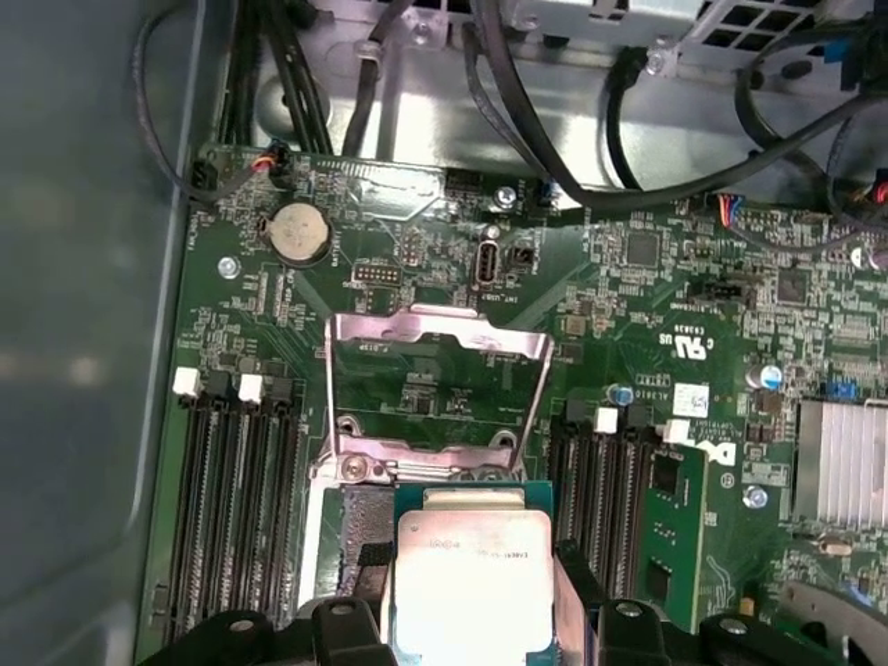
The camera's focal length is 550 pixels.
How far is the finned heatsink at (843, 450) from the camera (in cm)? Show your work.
True size ≈ 4.2 cm
Edges: (839, 525), (847, 405)
Apparent size = √((847 − 839)² + (525 − 405)²) = 120 px
Distance = focal length × true size ÷ apparent size = 550 × 4.2 ÷ 120 = 19.2 cm
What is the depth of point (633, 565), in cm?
18.8
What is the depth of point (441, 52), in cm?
21.5
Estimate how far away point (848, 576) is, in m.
0.20
